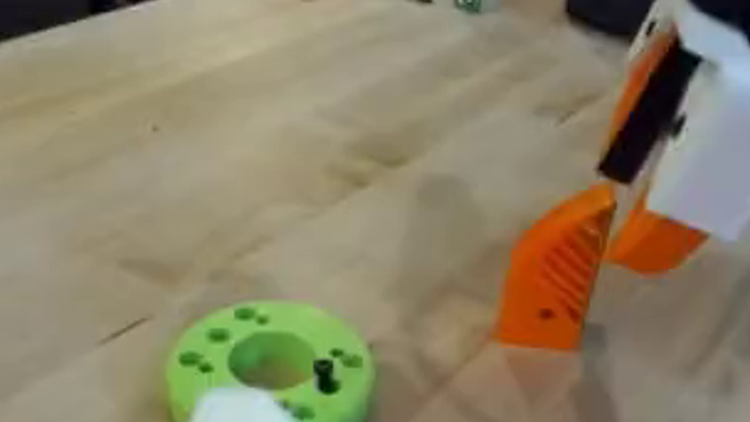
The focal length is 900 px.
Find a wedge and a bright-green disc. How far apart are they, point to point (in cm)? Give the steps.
Wedge: pixel (561, 267), depth ≈ 41.9 cm
Bright-green disc: pixel (270, 371), depth ≈ 40.4 cm
Offset across the image ≈ 14.1 cm
Depth offset = 41.9 − 40.4 = 1.5 cm
Total distance = √(offset across the image² + depth offset²) = √(14.1² + 1.5²) = 14.2 cm
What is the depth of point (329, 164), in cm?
57.1
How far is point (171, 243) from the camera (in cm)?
48.2
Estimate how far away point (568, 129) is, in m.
0.652
